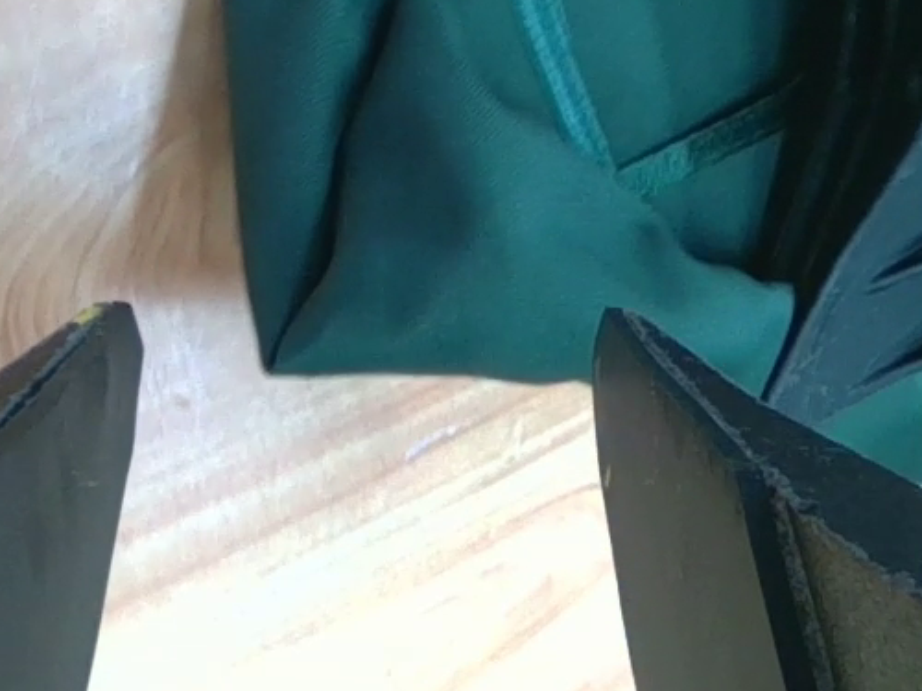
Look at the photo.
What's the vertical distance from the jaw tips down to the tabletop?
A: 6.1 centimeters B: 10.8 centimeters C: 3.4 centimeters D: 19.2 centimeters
A: 6.1 centimeters
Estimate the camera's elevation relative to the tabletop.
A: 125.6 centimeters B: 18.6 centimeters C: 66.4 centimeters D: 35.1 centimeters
B: 18.6 centimeters
